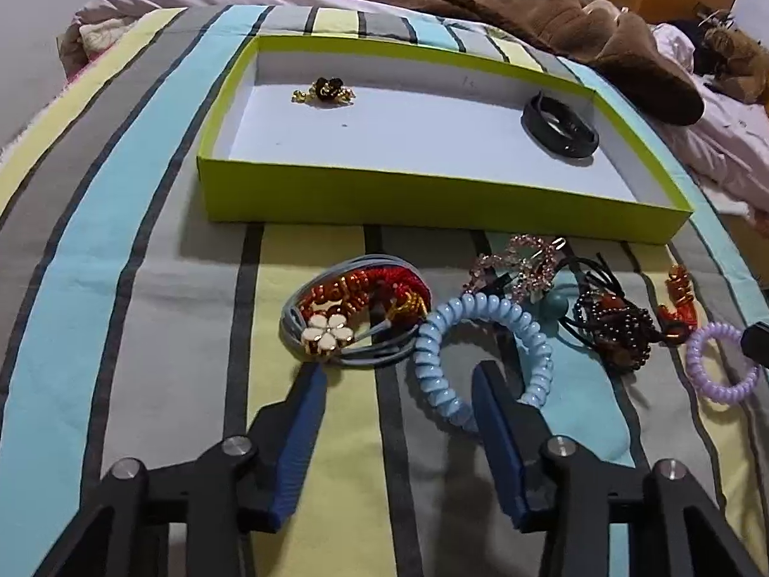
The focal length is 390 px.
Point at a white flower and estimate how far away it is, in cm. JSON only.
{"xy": [324, 336], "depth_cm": 12.3}
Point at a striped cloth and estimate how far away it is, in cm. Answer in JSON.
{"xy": [91, 325], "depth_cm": 11.5}
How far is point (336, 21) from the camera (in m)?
0.327
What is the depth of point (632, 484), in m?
0.064
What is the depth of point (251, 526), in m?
0.061
